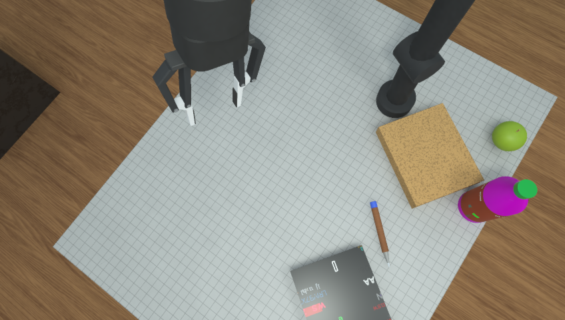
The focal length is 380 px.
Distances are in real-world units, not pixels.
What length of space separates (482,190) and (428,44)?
0.931ft

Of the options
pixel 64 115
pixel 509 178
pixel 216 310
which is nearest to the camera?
pixel 509 178

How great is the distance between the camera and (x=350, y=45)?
0.900m

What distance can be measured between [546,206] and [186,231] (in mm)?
1358

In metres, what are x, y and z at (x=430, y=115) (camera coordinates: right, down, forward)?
(0.316, -0.094, 0.805)

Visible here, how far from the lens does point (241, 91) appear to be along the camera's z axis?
1.500 feet

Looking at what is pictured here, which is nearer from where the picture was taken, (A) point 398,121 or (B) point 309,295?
(B) point 309,295

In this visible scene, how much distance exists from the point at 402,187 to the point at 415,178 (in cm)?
3.8

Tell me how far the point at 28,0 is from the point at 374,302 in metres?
2.062

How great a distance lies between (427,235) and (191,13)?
0.661m

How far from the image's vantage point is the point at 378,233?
76.9 centimetres

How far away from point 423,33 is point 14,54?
6.165ft

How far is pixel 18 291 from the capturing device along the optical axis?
145.6cm

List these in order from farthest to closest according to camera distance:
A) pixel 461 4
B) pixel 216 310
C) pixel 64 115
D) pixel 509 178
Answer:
1. pixel 64 115
2. pixel 216 310
3. pixel 509 178
4. pixel 461 4

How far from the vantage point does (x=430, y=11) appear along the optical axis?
55.9 centimetres

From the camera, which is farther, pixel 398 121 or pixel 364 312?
pixel 398 121

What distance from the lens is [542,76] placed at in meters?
1.571

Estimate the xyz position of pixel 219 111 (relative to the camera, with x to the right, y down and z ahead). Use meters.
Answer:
(-0.146, -0.113, 0.873)

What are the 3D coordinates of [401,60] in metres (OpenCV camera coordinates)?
(0.211, -0.176, 0.668)

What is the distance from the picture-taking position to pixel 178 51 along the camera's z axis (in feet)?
1.170

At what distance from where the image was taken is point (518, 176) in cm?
146.7

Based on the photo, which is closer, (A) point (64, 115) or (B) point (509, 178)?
(B) point (509, 178)

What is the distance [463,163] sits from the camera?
77.4cm
